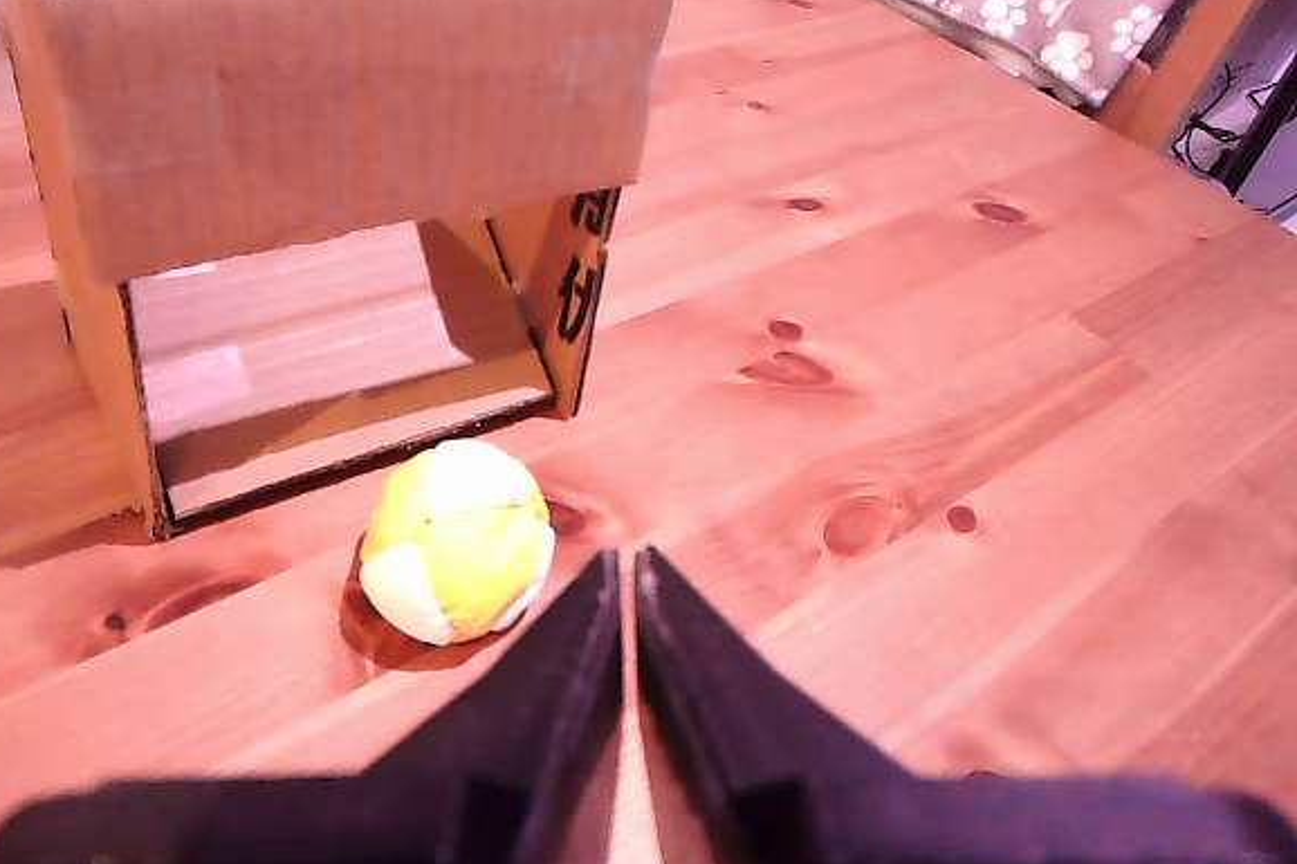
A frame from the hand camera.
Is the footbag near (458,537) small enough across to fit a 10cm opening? yes
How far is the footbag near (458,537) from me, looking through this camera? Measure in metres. about 0.27m
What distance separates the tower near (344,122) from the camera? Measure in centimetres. about 24cm
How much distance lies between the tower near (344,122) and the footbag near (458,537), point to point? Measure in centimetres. about 11cm
